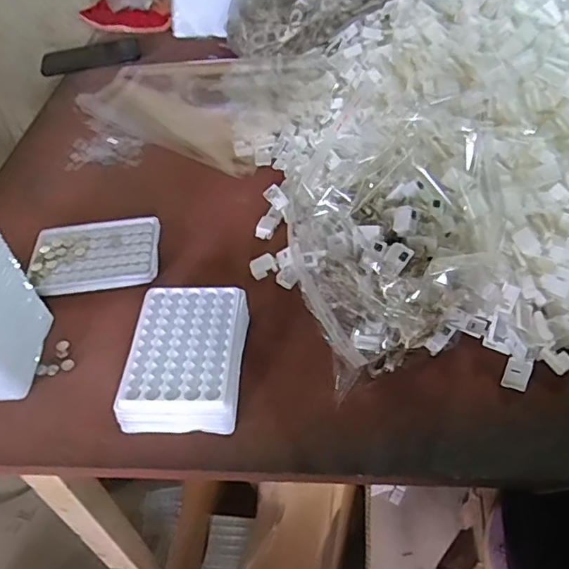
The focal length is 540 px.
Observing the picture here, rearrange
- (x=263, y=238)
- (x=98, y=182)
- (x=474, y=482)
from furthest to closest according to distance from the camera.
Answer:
(x=98, y=182)
(x=263, y=238)
(x=474, y=482)

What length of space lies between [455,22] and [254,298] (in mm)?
423

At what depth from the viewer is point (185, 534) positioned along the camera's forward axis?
0.805 metres

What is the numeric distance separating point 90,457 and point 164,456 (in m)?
0.057

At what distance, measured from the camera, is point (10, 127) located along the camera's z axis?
3.945 feet

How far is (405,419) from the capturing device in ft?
1.434

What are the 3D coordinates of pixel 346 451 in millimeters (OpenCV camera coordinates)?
(49, 131, 427)

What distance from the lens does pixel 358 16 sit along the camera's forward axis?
0.763 metres

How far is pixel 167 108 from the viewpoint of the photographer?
2.454 ft

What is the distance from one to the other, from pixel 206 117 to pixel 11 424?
472 millimetres

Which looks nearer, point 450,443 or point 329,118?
point 450,443

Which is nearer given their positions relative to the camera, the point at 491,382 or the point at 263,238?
the point at 491,382

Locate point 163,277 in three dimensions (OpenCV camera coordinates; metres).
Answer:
(-0.126, -0.007, 0.569)

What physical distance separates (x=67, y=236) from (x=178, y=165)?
17.5 cm

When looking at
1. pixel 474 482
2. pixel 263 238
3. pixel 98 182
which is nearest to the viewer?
pixel 474 482

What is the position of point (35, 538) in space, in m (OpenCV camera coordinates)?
(-0.436, 0.444, 0.956)

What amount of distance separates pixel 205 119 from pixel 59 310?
34.6 cm

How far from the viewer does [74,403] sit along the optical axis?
1.504 feet

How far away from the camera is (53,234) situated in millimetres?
597

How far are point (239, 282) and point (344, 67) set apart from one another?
0.348m

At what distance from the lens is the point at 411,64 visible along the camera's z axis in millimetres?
639

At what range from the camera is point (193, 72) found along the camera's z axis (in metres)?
0.826

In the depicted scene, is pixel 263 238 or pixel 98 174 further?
pixel 98 174
